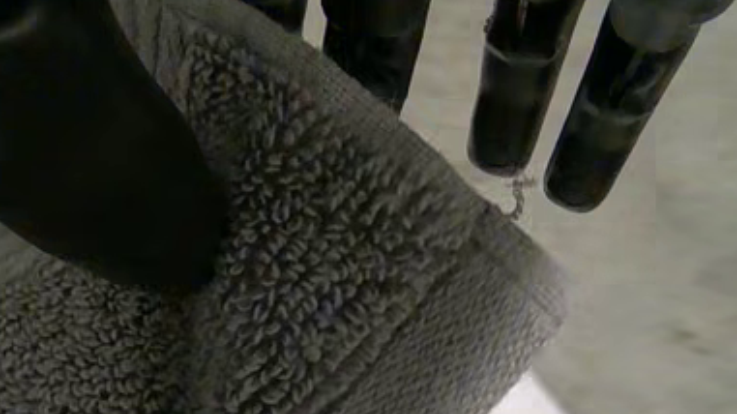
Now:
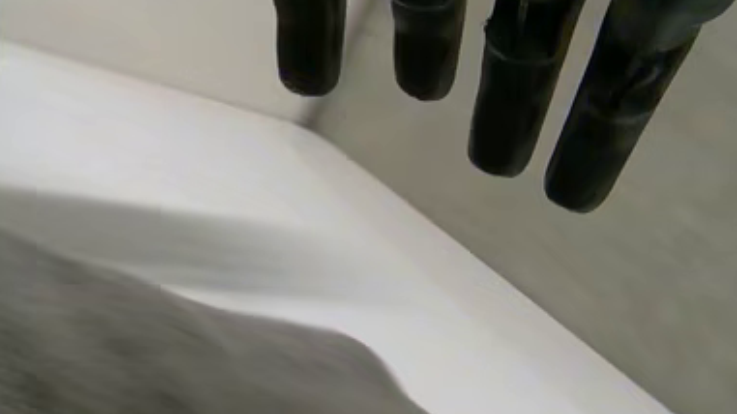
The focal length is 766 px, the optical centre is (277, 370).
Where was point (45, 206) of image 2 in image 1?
out of view
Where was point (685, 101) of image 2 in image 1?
out of view
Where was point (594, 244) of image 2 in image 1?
out of view
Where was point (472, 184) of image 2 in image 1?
out of view
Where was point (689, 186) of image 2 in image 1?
out of view
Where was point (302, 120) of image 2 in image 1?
out of view
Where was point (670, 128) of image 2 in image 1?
out of view
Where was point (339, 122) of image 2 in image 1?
out of view
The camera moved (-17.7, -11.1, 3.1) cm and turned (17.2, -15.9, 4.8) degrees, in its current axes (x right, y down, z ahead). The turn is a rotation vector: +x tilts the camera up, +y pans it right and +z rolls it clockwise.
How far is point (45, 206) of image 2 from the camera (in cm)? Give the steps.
In image 1: out of view, so can't triangulate
Depth ≈ 45.0 cm
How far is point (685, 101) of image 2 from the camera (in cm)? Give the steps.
In image 1: out of view, so can't triangulate
Depth ≈ 66.9 cm
